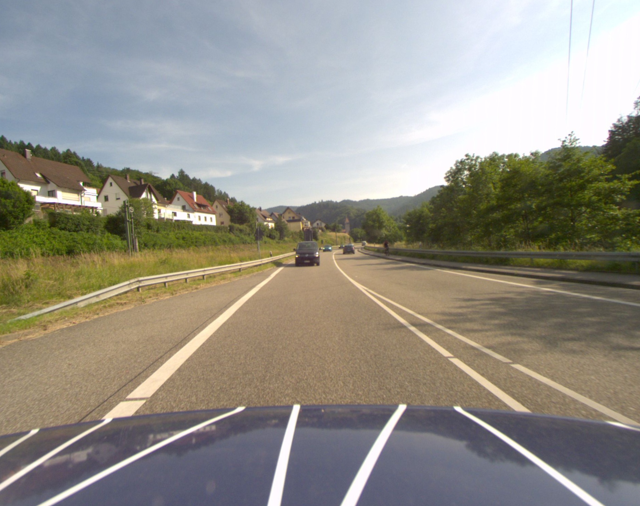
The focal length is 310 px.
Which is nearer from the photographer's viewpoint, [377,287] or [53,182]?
[377,287]

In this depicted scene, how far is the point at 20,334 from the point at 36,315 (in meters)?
1.82

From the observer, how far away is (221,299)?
10.1m

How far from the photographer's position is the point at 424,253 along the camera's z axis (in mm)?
26047

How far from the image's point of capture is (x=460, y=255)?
2040cm

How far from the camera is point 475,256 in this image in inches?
747

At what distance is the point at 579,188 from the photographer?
65.0ft

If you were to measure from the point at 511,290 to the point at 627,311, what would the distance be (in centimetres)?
339

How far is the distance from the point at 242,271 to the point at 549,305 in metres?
14.7

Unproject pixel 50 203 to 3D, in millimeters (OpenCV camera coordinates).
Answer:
(-37004, -6683, 39986)

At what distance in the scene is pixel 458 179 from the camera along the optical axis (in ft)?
122

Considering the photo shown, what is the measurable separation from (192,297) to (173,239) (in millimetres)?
42169

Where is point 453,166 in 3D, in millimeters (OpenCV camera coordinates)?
(15856, -10424, 39061)

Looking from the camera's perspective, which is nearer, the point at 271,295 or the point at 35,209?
the point at 271,295

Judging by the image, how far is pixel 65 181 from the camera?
148 feet

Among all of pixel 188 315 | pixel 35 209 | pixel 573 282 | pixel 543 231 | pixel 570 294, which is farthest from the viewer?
pixel 35 209

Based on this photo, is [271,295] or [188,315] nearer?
[188,315]

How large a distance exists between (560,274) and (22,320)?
691 inches

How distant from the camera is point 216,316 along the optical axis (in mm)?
7702

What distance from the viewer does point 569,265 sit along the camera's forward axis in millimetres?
13657

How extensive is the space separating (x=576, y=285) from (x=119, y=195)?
2771 inches

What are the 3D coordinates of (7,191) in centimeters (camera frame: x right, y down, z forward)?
(-2935, -577, 2702)

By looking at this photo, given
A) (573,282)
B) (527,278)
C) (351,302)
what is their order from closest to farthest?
(351,302), (573,282), (527,278)
